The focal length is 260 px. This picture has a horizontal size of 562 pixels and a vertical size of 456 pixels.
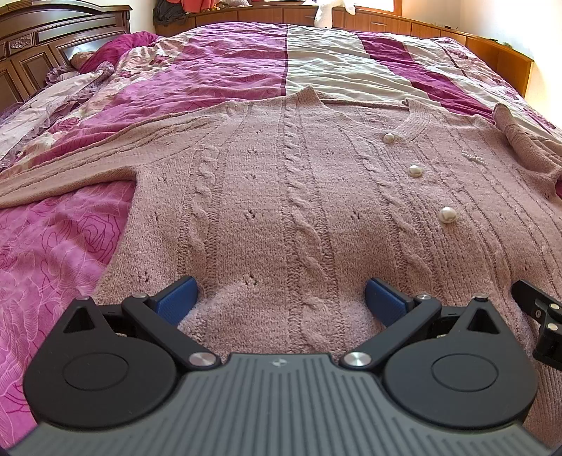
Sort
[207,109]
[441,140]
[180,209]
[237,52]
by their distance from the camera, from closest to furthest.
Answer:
[180,209], [441,140], [207,109], [237,52]

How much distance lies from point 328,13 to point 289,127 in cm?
207.7

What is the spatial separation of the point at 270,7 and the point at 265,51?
5.112ft

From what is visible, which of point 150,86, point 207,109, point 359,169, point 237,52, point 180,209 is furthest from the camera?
point 237,52

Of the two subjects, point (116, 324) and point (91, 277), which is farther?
point (91, 277)

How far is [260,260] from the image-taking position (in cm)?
15.4

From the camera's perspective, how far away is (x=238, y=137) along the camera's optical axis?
0.912 ft

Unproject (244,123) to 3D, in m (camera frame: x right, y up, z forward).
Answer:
(-0.045, 0.118, 0.304)

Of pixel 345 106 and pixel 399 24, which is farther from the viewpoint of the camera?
pixel 399 24

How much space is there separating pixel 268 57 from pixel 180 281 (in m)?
0.80

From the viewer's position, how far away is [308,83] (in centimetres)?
47.3

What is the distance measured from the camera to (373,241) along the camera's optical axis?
0.514 ft

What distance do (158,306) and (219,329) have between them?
3.8 centimetres

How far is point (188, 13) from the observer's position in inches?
65.88

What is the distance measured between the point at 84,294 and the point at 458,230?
0.25m

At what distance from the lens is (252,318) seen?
126 mm

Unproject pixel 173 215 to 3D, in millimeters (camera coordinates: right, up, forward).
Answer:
(-78, 4, 180)

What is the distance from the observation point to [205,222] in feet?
0.58

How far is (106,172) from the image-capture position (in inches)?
8.70

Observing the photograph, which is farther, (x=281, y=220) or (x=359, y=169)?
(x=359, y=169)

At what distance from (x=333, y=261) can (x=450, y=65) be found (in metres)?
1.06

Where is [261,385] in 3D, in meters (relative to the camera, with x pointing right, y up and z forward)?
(-0.004, -0.037, 0.051)

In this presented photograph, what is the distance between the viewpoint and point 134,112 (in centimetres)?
41.1
